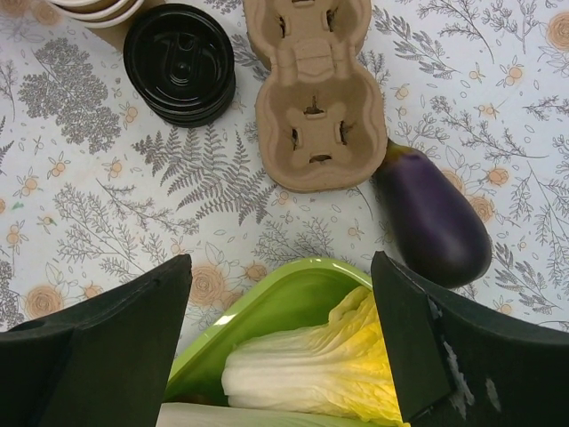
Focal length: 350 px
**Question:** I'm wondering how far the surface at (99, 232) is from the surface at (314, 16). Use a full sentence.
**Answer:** The Euclidean distance from the surface at (314, 16) to the surface at (99, 232) measures 30.6cm.

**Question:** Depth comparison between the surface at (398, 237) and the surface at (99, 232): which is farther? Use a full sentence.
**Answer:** Seen from the camera, of the surface at (398, 237) and the surface at (99, 232) the further one is the surface at (99, 232).

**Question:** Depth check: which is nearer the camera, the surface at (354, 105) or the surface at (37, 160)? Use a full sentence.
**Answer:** In the comparison between the surface at (354, 105) and the surface at (37, 160), the closer to the camera is the surface at (354, 105).

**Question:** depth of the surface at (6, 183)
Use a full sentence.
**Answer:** The surface at (6, 183) is at a depth of 36.7cm.

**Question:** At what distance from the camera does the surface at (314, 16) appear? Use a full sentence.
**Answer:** The surface at (314, 16) sits 32.9cm from the camera.

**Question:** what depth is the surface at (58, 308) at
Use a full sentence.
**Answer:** The image puts the surface at (58, 308) at a depth of 36.5cm.

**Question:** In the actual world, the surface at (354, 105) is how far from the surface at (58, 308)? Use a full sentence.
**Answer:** The straight-line distance between the surface at (354, 105) and the surface at (58, 308) is 36.2cm.

